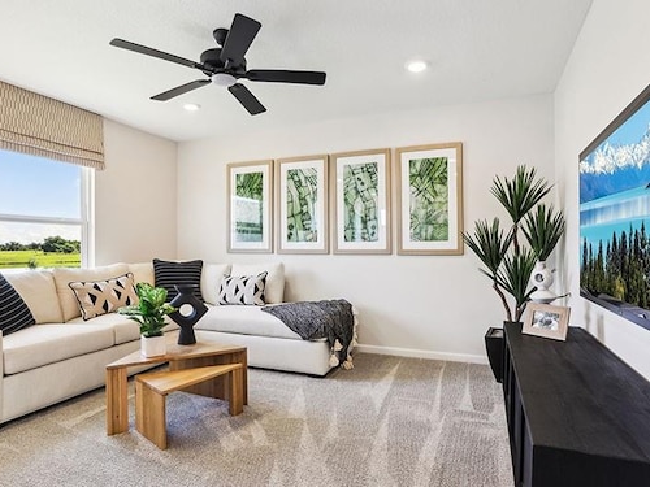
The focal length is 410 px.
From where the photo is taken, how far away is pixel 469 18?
8.06ft

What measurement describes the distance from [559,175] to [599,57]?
1.30m

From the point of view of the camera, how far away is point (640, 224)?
1.42 m

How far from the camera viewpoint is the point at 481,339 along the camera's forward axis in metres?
3.86

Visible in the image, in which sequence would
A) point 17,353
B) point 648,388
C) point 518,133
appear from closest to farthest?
1. point 648,388
2. point 17,353
3. point 518,133

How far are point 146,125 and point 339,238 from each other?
100 inches

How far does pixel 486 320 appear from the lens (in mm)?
3852

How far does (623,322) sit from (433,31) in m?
1.98

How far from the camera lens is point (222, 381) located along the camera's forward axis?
2.82 m

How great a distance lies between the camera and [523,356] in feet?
6.30

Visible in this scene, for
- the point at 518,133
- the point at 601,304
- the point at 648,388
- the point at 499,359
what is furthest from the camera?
the point at 518,133

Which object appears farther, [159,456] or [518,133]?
[518,133]

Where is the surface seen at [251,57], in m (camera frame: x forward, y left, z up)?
(2.95, 0.53, 1.34)

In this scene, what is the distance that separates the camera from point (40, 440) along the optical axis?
235 centimetres

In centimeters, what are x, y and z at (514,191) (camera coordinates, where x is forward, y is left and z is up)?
(322, -149, 41)

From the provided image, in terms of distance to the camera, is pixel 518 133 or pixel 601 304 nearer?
pixel 601 304

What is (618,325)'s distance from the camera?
183 cm

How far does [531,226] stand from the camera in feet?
9.85

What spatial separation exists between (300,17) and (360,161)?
2027 millimetres

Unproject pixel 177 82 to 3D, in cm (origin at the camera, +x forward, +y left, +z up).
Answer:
(341, 123, 135)

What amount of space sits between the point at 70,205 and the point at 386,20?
11.6 ft

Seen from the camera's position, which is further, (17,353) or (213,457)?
(17,353)

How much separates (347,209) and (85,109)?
2833 millimetres
